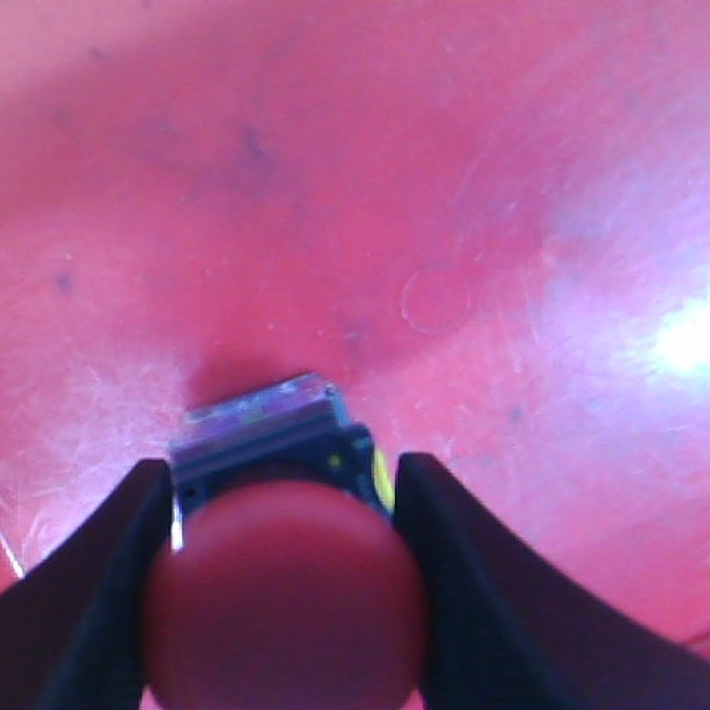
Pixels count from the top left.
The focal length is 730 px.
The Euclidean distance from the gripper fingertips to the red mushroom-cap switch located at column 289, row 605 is 1.1 in.
